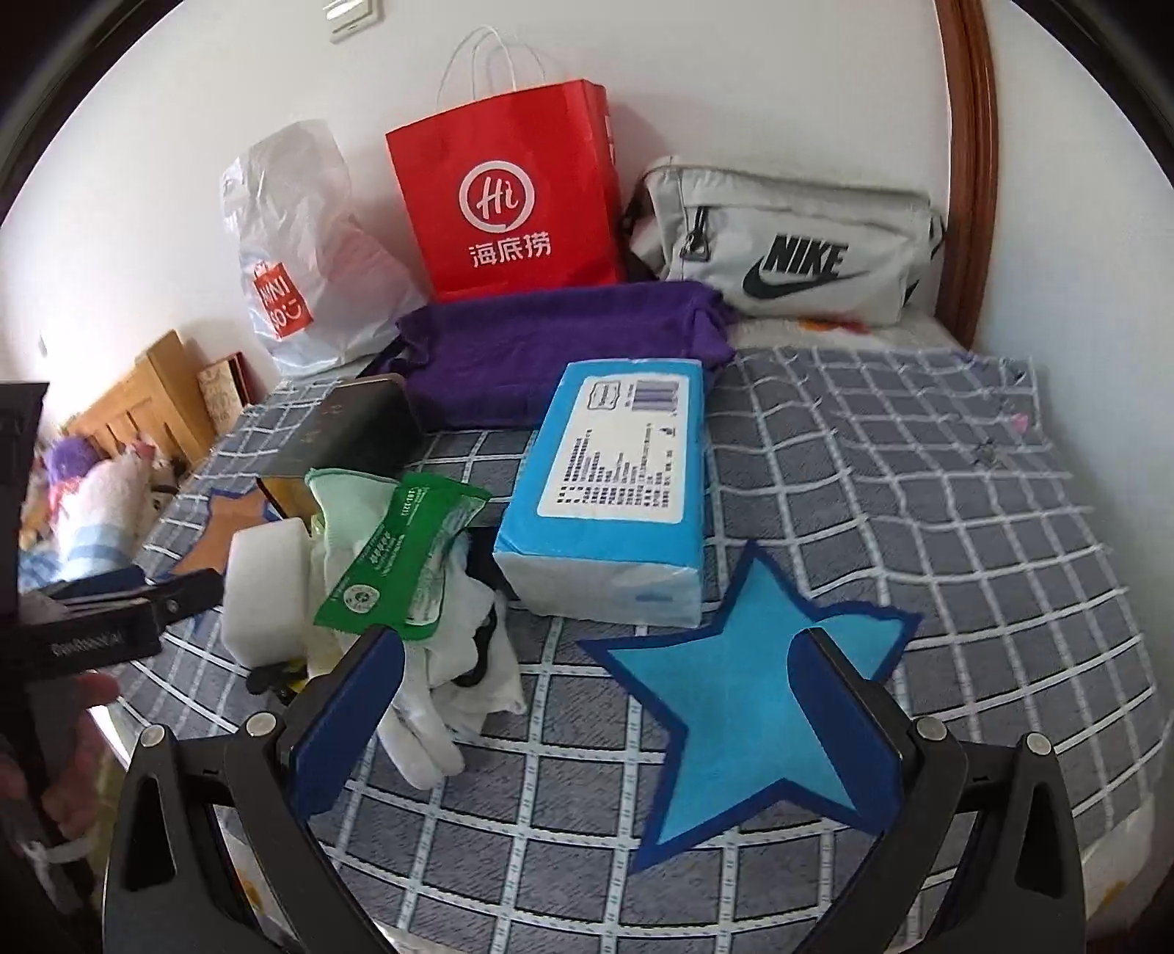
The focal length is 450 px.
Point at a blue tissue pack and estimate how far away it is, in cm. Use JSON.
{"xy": [601, 531], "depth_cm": 18.8}
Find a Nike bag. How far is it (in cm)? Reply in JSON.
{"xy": [780, 246], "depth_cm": 37.7}
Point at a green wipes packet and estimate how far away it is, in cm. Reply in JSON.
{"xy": [393, 584], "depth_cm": 18.0}
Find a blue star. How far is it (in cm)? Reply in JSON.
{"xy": [743, 746], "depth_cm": 16.2}
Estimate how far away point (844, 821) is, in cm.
12.8
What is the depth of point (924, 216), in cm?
33.4
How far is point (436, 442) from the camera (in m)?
0.348
